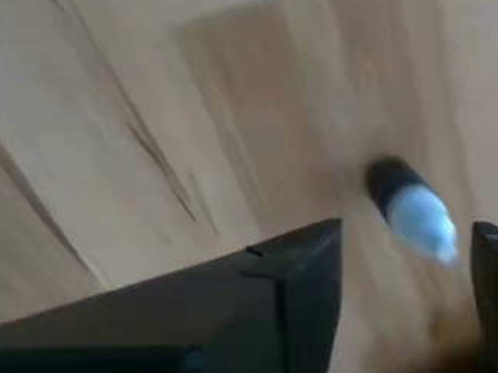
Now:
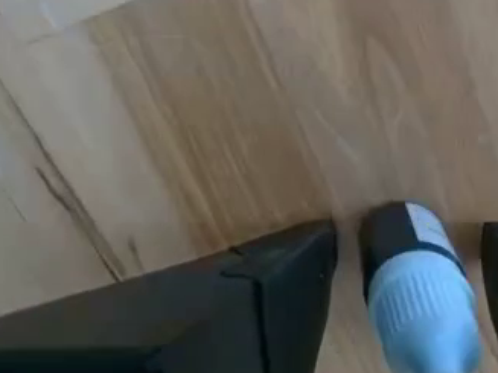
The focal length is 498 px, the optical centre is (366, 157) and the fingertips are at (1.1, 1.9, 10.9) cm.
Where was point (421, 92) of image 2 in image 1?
[385, 84]
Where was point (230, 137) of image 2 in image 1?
[267, 111]
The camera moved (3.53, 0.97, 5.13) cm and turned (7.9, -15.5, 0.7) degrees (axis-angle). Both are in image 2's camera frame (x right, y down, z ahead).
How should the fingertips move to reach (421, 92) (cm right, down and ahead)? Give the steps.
Match in image 1: (385, 84)
Lens distortion: small
Corrected for the turn = (385, 84) rotated by (-7.9, 15.5, -0.7) degrees = (523, 151)
Parallax in x = 523 - 421 = 102 px
Pixels from centre = 523 - 366 = 157 px
Depth = (focal length · move right - pixels from centre · move ahead) / parallax = (498 · 3.53 - 157 · 5.13) / 102 = (1757.94 - 805.41) / 102 = 952.53 / 102 = 9.3 cm
Right of the camera = (x - centre x) · depth / focal length = (421 - 366) · 9.3 / 498 = 1.0 cm
Down from the camera = (y - centre y) · depth / focal length = (92 - 157) · 9.3 / 498 = -1.2 cm
From the fingertips = (right, down, depth) - fingertips = (1.0, -1.2, 9.3) - (1.1, 1.9, 10.9) = (-0.1, -3.1, -1.6) cm
Is that point where the fingertips would close? no
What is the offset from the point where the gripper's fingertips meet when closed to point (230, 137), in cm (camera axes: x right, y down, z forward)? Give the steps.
Match in image 1: (267, 111)
Lens distortion: small
Corrected for the turn = (267, 111) rotated by (-7.9, 15.5, -0.7) degrees = (403, 181)
Parallax in x = 403 - 230 = 173 px
Pixels from centre = 403 - 366 = 37 px
Depth = (focal length · move right - pixels from centre · move ahead) / parallax = (498 · 3.53 - 37 · 5.13) / 173 = (1757.94 - 189.81) / 173 = 1568.13 / 173 = 9.1 cm
Right of the camera = (x - centre x) · depth / focal length = (230 - 366) · 9.1 / 498 = -2.5 cm
Down from the camera = (y - centre y) · depth / focal length = (137 - 157) · 9.1 / 498 = -0.4 cm
From the fingertips = (right, down, depth) - fingertips = (-2.5, -0.4, 9.1) - (1.1, 1.9, 10.9) = (-3.6, -2.3, -1.8) cm
Is that point where the fingertips would close? no
